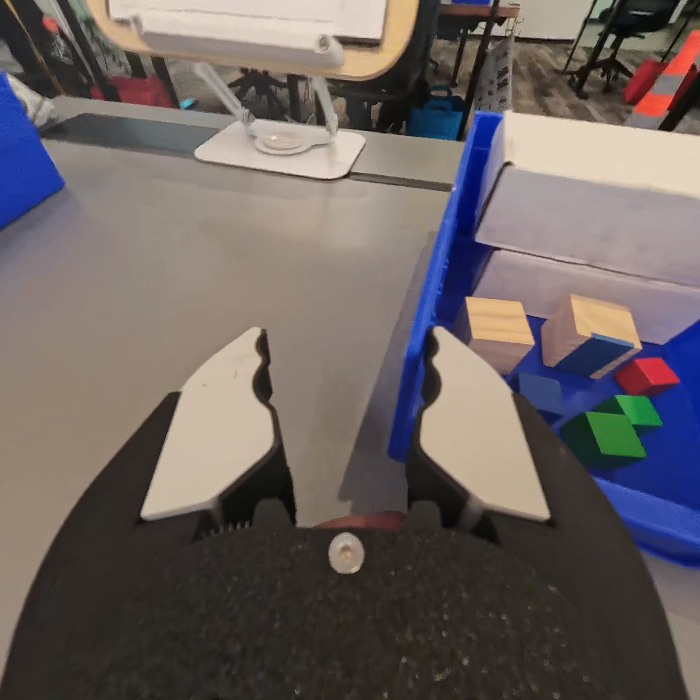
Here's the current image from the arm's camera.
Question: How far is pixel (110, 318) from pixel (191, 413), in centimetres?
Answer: 22.5

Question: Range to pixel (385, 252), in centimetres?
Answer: 30.3

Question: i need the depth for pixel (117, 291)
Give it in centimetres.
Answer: 25.8

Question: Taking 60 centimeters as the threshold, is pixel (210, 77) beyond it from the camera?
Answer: No

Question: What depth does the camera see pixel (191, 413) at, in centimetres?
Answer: 8.0

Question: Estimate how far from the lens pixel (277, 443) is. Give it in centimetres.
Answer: 7.3

